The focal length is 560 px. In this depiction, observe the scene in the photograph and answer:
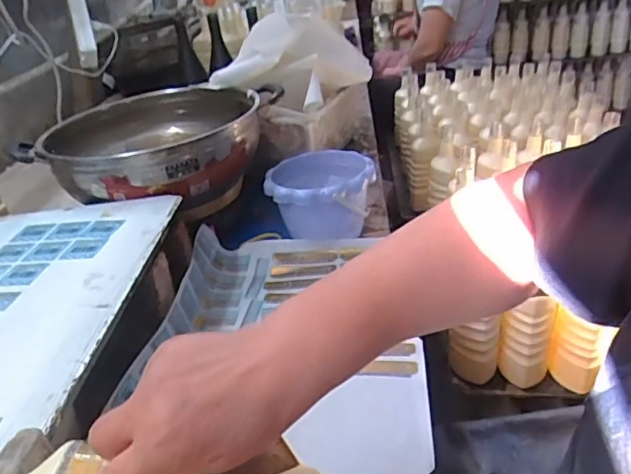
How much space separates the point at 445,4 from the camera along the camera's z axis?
81.56 inches

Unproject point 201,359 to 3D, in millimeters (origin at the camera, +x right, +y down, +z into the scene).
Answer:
(-65, 69, 315)

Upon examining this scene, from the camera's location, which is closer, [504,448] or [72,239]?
[504,448]

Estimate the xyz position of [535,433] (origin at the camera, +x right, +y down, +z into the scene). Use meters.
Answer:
(0.206, 0.185, 0.527)

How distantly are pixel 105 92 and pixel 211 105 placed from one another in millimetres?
1251

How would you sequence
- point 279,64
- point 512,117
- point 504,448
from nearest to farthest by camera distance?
1. point 504,448
2. point 279,64
3. point 512,117

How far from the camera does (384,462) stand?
490 mm

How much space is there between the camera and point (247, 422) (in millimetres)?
302

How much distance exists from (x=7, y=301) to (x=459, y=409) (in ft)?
2.197

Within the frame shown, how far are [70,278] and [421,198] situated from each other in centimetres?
103.1

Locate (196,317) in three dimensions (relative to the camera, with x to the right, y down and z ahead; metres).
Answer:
(-0.155, 0.105, 0.728)

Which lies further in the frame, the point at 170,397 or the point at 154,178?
the point at 154,178

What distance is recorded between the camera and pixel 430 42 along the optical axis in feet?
7.131

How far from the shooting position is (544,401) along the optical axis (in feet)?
2.892

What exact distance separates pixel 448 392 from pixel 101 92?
5.577 ft

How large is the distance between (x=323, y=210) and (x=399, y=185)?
0.918 m

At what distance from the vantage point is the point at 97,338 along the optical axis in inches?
19.75

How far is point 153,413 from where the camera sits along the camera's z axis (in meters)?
0.296

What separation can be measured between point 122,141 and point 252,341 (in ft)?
2.355

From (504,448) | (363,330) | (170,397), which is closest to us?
(170,397)

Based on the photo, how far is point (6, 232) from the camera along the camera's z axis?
742 millimetres

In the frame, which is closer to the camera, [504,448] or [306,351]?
[306,351]

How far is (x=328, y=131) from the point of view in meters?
1.080
